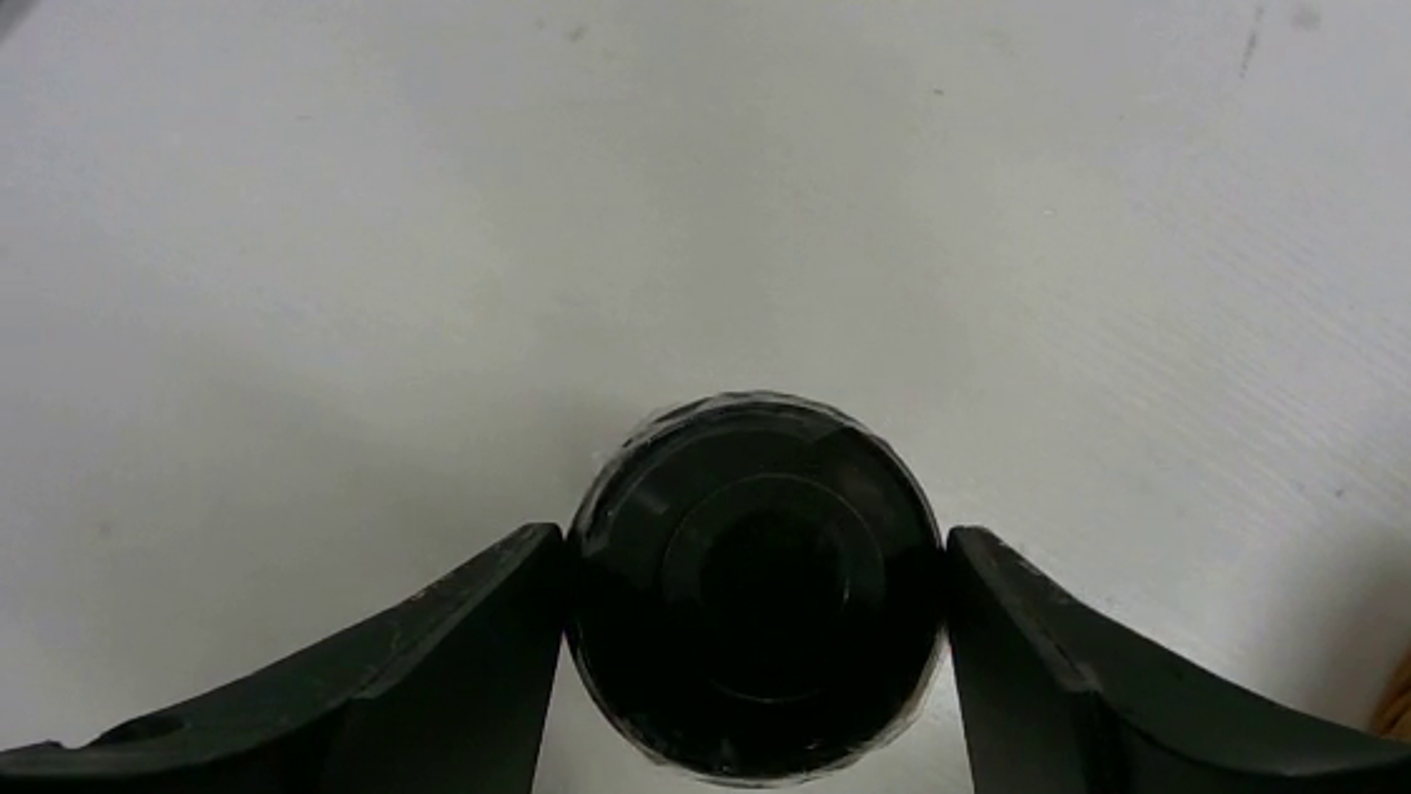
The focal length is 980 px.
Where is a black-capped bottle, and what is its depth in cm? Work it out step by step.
Position in the image: (754, 629)
Endpoints: (576, 590), (935, 590)
Span in the image = 935 - 576 = 359 px
Actual span ~ 5.1 cm
Distance from the camera = focal length * actual span / span in the image = 980 * 5.1 / 359 = 13.9 cm
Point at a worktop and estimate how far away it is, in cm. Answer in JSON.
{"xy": [754, 126], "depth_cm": 27.5}
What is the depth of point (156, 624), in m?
0.239
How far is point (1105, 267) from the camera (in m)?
0.277
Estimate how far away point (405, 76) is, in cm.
26.8
